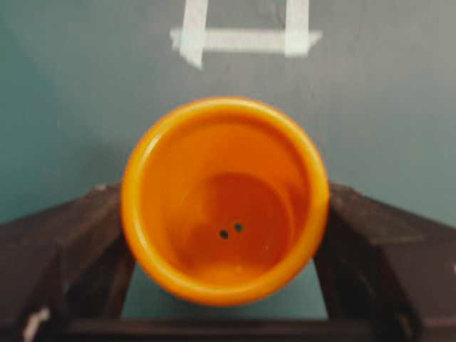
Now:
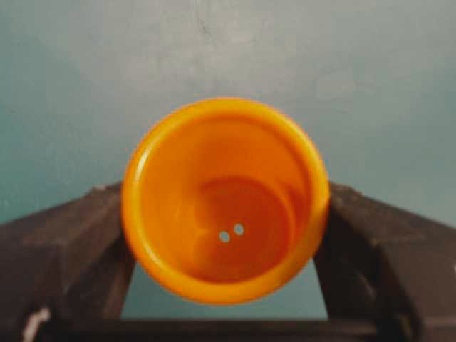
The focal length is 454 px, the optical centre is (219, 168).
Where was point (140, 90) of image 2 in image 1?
hidden
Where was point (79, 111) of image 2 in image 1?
hidden
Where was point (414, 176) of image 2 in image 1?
out of view
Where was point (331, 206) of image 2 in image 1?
on the gripper
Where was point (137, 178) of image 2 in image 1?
moved
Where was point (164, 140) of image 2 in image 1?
moved
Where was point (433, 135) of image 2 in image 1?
out of view
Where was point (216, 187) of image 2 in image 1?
moved
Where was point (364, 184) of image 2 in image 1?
out of view
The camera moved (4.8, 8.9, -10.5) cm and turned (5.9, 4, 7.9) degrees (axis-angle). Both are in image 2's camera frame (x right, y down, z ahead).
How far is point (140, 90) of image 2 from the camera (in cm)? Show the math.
Match in image 1: hidden, so can't triangulate
Depth ≈ 27.7 cm
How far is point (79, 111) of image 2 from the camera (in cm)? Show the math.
Match in image 1: hidden, so can't triangulate
Depth ≈ 27.2 cm
